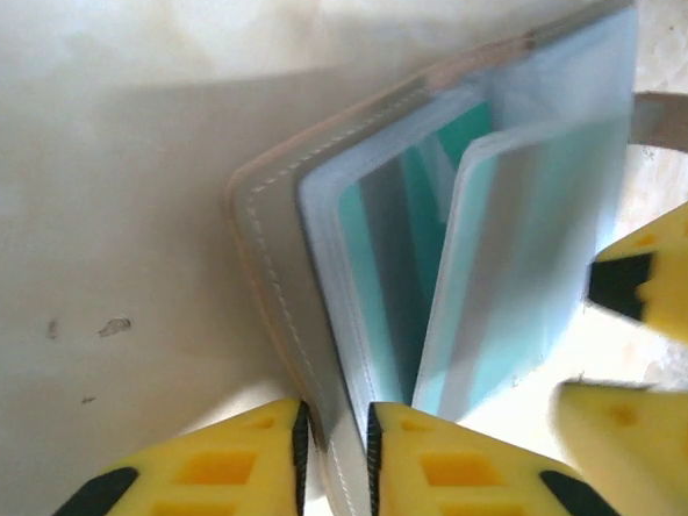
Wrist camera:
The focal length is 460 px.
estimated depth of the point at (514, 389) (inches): 7.2
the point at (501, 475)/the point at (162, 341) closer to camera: point at (501, 475)
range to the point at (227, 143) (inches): 3.4
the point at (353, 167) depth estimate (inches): 3.7
